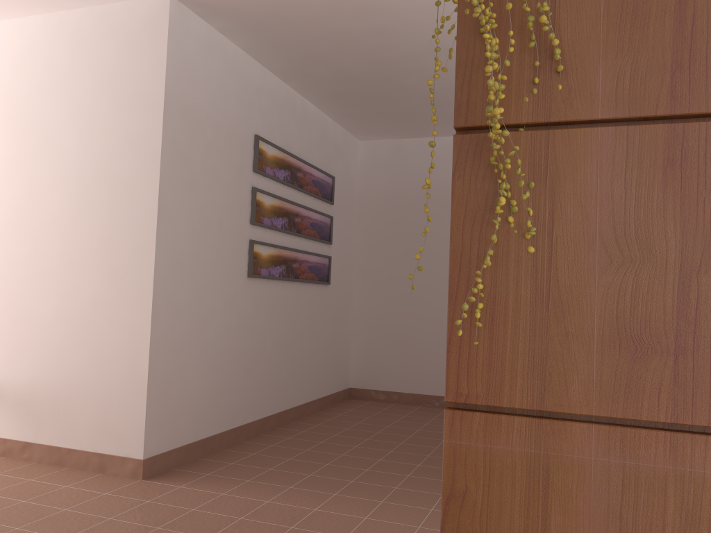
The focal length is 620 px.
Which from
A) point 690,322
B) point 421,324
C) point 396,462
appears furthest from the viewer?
point 421,324

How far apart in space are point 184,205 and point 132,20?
102 cm

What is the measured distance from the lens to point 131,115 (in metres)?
3.25

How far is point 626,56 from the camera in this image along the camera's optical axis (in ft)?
2.73

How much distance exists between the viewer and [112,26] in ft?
10.9

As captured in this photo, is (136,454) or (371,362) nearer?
(136,454)

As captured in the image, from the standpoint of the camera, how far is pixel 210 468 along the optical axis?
3.34 meters

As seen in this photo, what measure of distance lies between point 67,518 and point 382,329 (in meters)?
3.64

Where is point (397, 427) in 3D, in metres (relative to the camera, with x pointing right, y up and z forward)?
(0.31, -1.21, 4.60)

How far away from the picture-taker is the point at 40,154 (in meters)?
3.45

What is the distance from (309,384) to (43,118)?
8.98 ft

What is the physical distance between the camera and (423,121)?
5.30m

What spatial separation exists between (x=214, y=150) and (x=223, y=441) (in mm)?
1763

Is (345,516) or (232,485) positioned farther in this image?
(232,485)

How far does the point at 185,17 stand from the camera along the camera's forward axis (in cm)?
335

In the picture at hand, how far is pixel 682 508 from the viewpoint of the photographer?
774mm

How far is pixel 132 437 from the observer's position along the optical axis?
3121 mm

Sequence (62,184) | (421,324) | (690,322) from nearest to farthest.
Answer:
(690,322) → (62,184) → (421,324)

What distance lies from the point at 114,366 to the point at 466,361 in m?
2.73

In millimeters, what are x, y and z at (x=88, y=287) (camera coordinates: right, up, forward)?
(-1420, -113, 3276)

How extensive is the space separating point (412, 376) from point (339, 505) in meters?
2.95

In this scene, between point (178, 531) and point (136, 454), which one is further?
point (136, 454)

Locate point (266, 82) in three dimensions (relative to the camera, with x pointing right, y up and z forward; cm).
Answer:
(-61, 127, 423)
